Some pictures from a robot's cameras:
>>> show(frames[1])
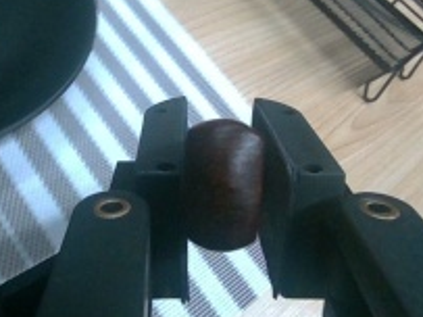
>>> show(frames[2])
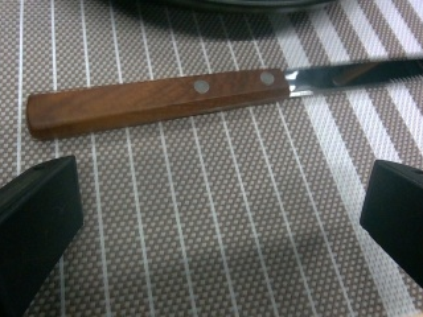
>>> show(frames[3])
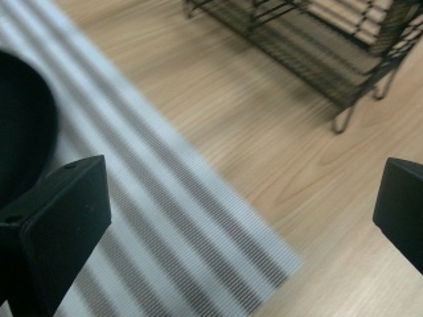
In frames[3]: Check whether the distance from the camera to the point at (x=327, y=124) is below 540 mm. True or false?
true
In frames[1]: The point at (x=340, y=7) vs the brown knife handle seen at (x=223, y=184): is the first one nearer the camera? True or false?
false
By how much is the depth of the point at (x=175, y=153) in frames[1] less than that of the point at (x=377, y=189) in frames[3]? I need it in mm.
129 mm
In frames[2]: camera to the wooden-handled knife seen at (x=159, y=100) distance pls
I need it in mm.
~104 mm
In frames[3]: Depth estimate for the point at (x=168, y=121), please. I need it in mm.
~239 mm
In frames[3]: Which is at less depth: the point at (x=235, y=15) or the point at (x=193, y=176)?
the point at (x=193, y=176)
